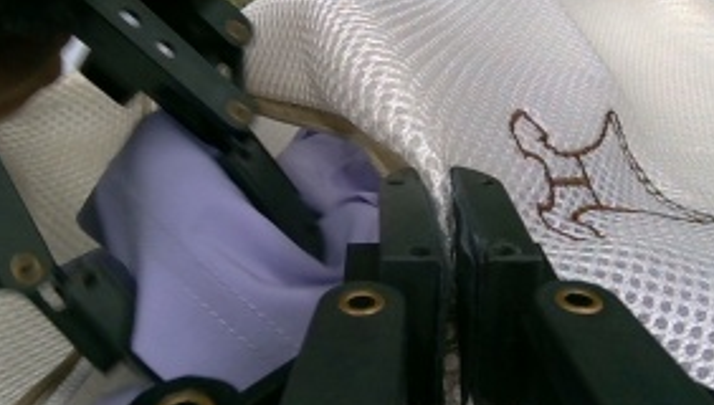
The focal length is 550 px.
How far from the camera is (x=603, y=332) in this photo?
6.1 cm

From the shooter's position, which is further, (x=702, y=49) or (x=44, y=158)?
(x=702, y=49)

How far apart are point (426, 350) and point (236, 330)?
47mm

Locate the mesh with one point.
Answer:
(674, 125)

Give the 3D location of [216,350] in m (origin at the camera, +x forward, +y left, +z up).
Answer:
(0.106, 0.026, -0.028)

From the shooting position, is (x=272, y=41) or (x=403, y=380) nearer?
(x=403, y=380)

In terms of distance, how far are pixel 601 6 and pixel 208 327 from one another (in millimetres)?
349

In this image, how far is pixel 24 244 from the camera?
0.387ft

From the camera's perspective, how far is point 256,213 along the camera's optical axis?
0.436 feet

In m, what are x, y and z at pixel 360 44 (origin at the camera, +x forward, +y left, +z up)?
(0.145, -0.001, 0.042)

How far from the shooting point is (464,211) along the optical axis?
88 millimetres

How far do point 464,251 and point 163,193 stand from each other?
7.2 cm

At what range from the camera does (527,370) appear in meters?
0.073

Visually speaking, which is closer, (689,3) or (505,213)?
(505,213)

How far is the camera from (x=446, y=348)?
86 millimetres

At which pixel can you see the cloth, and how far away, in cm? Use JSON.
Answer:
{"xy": [221, 289], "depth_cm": 11.4}

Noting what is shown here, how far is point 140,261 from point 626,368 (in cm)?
9.2

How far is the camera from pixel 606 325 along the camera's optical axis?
63 mm

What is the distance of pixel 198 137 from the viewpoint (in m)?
0.144
